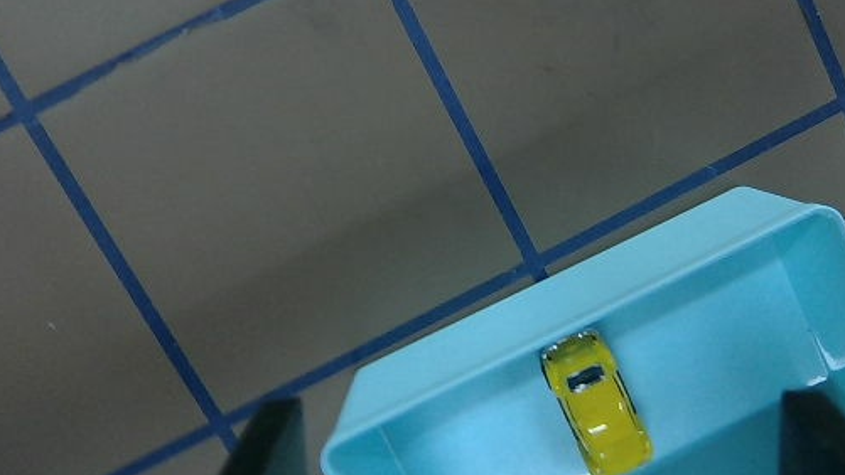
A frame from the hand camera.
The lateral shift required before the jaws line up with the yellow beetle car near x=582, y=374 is 5.4 centimetres to the right.
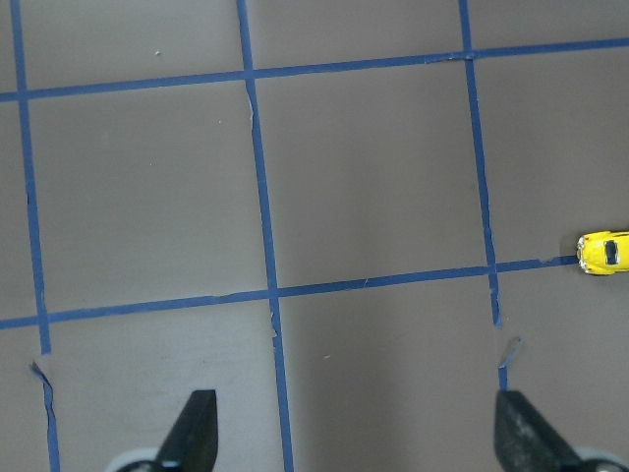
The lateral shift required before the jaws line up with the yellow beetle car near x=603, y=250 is 29.1 centimetres to the right.
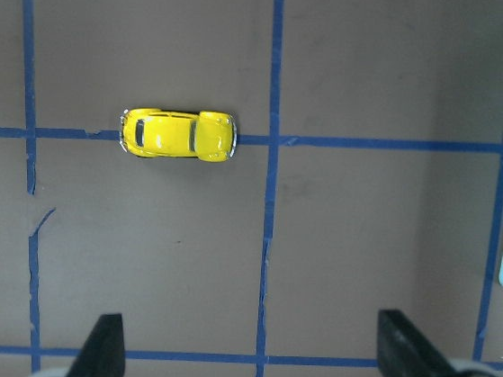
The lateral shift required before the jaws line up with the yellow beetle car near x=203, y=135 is 2.5 centimetres to the left.
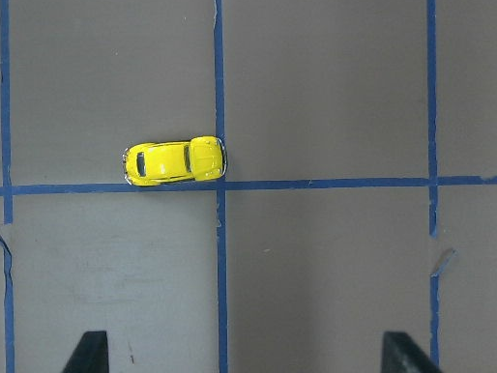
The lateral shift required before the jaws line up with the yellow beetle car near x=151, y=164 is 7.1 centimetres to the left.
